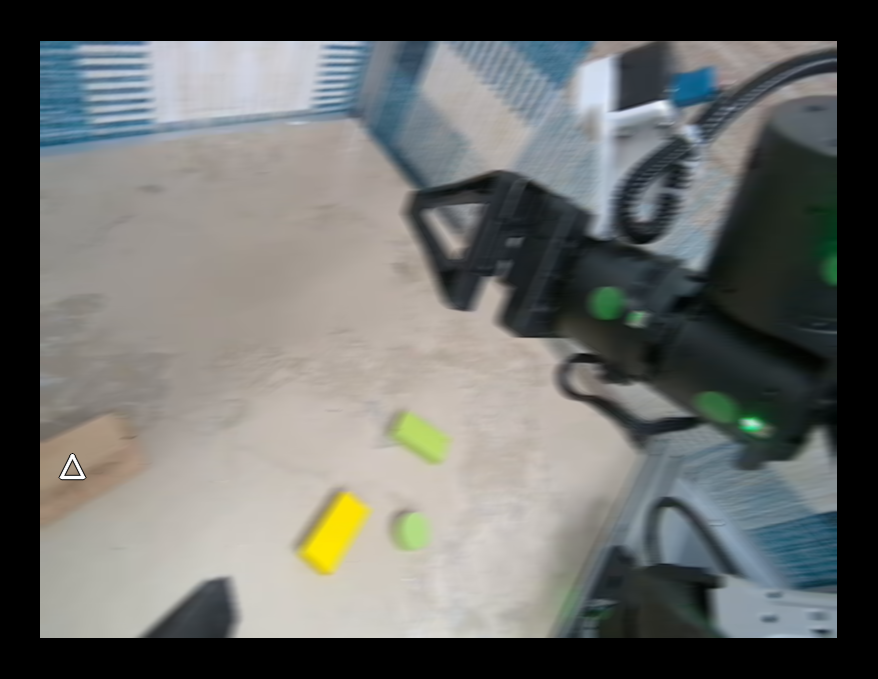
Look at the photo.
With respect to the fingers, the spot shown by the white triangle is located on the left.
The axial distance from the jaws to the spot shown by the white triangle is 0.172 metres.
